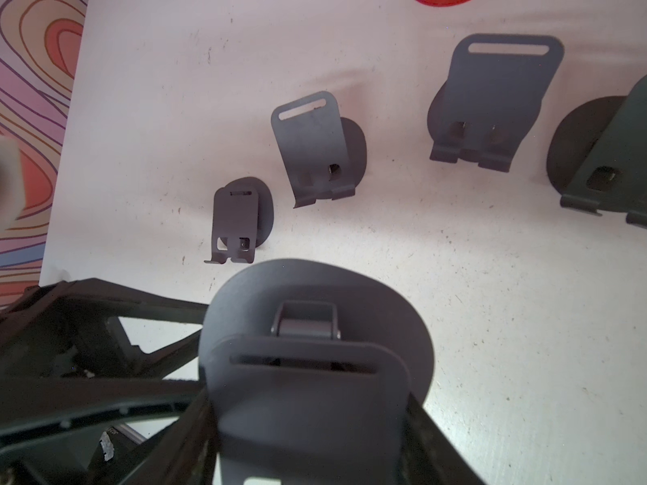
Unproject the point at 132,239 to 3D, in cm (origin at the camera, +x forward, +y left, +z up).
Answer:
(38.9, 28.7, 0.4)

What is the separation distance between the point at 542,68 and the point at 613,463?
26.9 cm

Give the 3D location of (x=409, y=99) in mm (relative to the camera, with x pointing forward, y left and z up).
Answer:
(278, -86, 134)

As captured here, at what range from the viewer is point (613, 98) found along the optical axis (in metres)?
0.229

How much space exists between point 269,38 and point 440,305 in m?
0.349

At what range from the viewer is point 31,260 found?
482mm

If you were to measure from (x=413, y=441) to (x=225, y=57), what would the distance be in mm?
426

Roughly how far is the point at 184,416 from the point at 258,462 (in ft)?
0.107

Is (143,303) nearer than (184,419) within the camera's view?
No

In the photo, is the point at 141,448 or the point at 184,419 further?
the point at 141,448

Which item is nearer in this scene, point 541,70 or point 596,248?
point 541,70

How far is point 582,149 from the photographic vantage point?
9.09 inches

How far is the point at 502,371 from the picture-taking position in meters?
0.240

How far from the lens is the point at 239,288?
0.089 metres

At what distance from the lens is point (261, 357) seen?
0.268 ft

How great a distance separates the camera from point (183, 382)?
0.342ft

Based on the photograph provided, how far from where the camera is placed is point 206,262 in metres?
0.327

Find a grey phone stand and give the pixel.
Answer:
(310, 411)
